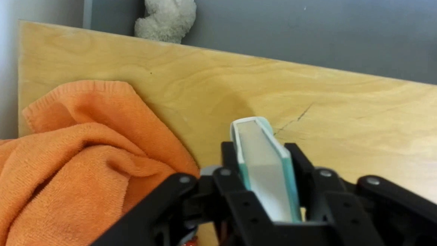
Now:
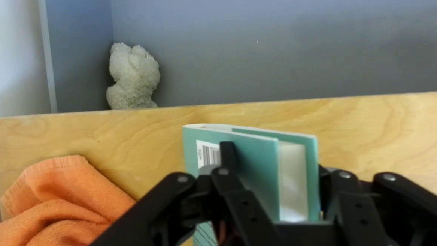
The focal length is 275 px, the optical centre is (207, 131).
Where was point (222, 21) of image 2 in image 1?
out of view
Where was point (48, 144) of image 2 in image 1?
[90, 64]
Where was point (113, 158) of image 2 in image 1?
[164, 93]
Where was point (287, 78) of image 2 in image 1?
[324, 54]
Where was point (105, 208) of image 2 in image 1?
[146, 141]
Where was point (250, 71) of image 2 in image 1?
[289, 37]
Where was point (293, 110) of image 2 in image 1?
[367, 85]
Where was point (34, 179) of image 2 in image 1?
[71, 98]
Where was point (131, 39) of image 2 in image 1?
out of view
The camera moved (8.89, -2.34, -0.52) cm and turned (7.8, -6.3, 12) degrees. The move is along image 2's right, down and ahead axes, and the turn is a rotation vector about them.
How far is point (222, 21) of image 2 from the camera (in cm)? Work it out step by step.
Match in image 1: out of view, so can't triangulate
Depth by eye ≈ 48.4 cm
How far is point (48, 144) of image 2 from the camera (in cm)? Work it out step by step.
Match in image 1: (90, 64)
Lens distortion: small
Corrected for the turn = (90, 64) rotated by (-7.8, 6.3, -12) degrees = (119, 125)
Shift in x = 119 − 48 = 71 px
Pixels from centre = 119 − 207 = -88 px
Depth = (focal length × move right − pixels from centre × move ahead) ÷ shift = (275 × 8.89 − (-88) × (-0.52)) ÷ 71 = (2444.75 − 45.76) ÷ 71 = 2398.99 ÷ 71 = 33.8 cm
